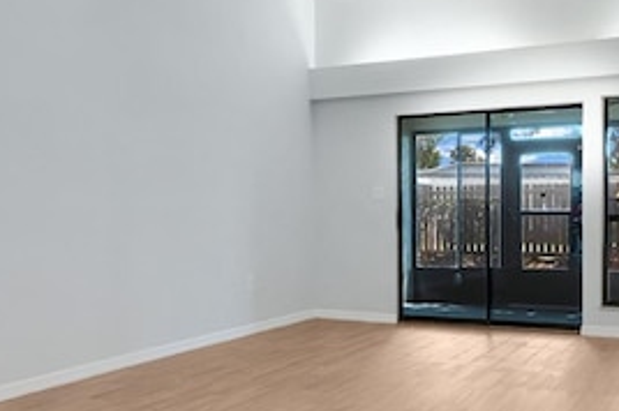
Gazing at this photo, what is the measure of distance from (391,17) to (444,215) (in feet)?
7.16

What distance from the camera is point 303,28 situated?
7.63 metres

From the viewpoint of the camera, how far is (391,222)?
726 centimetres

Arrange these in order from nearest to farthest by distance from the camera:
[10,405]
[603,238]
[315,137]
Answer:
[10,405]
[603,238]
[315,137]

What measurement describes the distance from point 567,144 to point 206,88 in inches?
149

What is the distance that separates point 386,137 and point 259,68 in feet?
4.92

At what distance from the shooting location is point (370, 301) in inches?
290

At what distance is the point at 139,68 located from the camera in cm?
547

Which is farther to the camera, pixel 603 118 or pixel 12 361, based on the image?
pixel 603 118

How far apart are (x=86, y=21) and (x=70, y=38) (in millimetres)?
196

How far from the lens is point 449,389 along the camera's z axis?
4.40 metres

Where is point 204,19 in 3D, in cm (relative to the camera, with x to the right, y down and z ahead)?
(-87, -158, 612)

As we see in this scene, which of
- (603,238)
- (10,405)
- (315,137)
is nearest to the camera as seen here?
(10,405)

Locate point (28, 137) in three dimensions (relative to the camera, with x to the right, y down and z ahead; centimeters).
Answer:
(-176, -43, 466)

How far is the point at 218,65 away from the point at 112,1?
4.02 ft

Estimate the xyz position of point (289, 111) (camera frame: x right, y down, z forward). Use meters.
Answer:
(-0.18, -0.96, 7.31)

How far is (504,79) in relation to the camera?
6433 millimetres

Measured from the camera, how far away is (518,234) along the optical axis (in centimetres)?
766

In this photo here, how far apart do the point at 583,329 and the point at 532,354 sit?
1079 millimetres

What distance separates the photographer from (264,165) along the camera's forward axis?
6870 millimetres

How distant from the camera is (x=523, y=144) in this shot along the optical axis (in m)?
7.46

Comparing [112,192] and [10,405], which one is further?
[112,192]

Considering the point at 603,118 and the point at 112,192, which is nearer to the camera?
the point at 112,192
